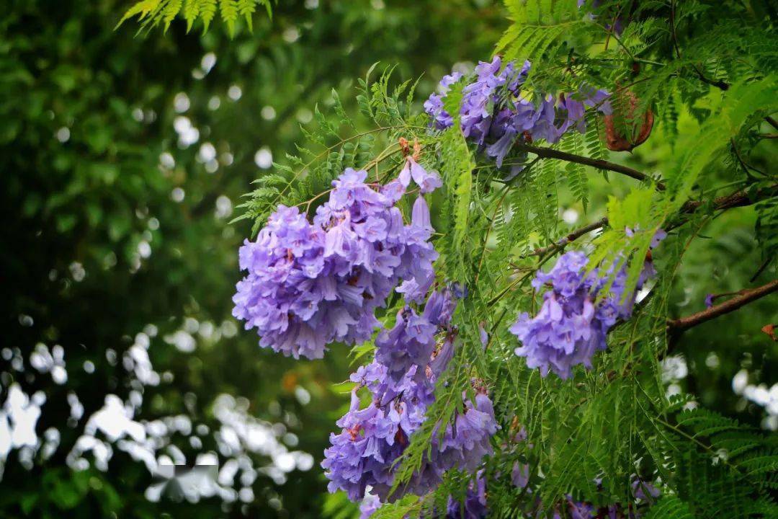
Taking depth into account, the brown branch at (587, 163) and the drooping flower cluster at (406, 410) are 1.0 feet apart.
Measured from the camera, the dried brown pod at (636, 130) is 4.5 feet away.
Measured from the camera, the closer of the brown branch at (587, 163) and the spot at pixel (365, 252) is the spot at pixel (365, 252).
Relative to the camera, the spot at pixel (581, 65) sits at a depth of 4.2 feet.
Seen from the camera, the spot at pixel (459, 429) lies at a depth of 4.1 feet.
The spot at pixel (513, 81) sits 4.1 feet from the camera.
